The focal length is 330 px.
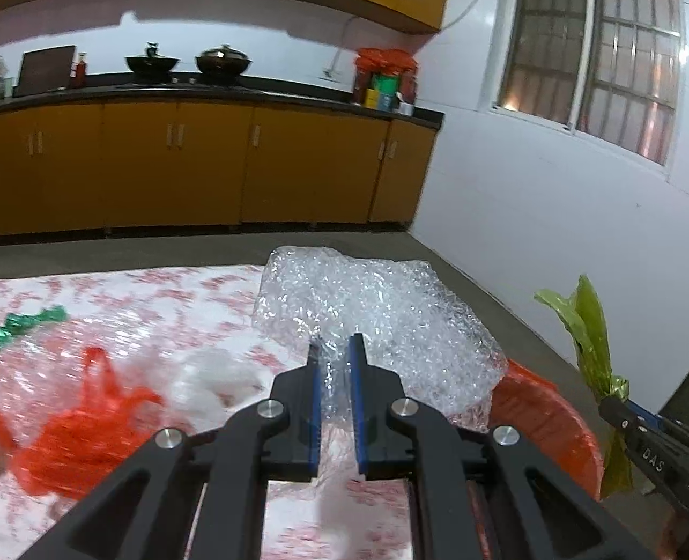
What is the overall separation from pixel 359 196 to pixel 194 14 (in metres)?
1.574

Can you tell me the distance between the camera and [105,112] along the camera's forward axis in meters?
1.054

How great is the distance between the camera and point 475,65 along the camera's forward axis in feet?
5.090

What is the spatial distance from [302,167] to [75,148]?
119.5 cm

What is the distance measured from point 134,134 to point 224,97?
18.28 inches

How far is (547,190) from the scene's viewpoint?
1.334 meters

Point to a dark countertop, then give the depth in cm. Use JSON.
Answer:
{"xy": [209, 94], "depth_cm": 125.4}

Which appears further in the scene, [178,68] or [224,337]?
[178,68]

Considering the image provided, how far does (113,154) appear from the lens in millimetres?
1177

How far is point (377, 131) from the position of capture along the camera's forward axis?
173.7 cm

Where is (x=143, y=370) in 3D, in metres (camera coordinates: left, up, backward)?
(0.183, -0.085, -0.253)

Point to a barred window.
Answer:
(590,48)

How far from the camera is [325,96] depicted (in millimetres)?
1991

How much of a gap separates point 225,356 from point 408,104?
212.7 cm

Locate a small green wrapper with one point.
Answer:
(24,324)

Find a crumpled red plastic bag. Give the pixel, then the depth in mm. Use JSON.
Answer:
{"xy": [76, 429], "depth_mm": 147}

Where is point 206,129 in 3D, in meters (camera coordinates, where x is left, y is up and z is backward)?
(0.651, 0.706, -1.337)

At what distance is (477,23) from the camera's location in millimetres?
1439

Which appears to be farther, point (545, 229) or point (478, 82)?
point (478, 82)

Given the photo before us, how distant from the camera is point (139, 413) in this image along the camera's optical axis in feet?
0.697

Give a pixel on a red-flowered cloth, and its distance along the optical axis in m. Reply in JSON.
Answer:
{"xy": [123, 290], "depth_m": 0.381}

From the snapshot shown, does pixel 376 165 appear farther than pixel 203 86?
Yes
